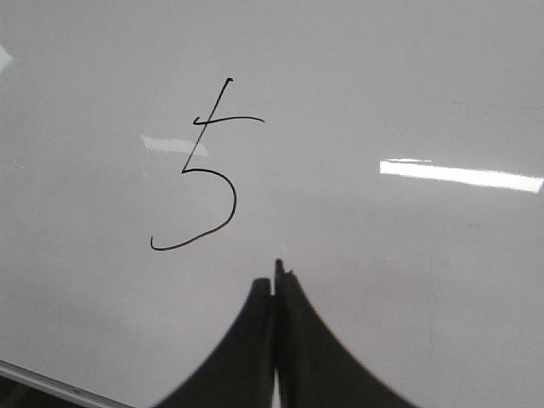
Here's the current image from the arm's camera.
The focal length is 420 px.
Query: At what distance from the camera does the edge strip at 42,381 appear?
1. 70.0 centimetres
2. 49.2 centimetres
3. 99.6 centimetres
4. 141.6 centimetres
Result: 2
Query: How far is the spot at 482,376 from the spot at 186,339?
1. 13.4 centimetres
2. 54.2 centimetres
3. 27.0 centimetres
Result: 3
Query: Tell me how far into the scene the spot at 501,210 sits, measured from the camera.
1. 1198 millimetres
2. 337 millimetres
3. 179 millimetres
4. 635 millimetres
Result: 2
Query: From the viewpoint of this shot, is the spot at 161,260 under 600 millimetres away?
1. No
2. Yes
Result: 2
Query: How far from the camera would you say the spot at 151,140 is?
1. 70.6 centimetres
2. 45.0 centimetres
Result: 2
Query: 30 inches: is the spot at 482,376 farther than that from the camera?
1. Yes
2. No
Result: 2
